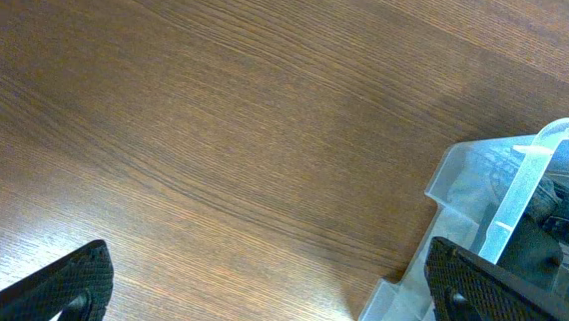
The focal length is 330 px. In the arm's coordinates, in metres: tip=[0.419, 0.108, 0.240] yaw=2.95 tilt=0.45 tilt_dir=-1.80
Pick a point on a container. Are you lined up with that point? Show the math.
Container: at (497, 192)
Going straight down, the gripper lands at: (266, 171)
Error right in the image ≈ 0.172 m
Error up in the image ≈ -0.003 m
Image right, in the arm's axes = (cos(yaw), sin(yaw)) = (cos(2.95), sin(2.95)) = (-0.982, 0.190)
Image up, in the arm's axes = (-sin(yaw), cos(yaw)) = (-0.190, -0.982)
Move = error right · image right + error up · image up = 0.172 · (-0.982, 0.190) + (-0.003) · (-0.190, -0.982) = (-0.168, 0.036) m
Target = tip + move = (0.419, 0.108) + (-0.168, 0.036) = (0.251, 0.144) m
Distance to move = √((-0.168)² + 0.036²) = 0.172 m
Lined up (within 0.02 m)? 0.172 ≥ 0.02, so no
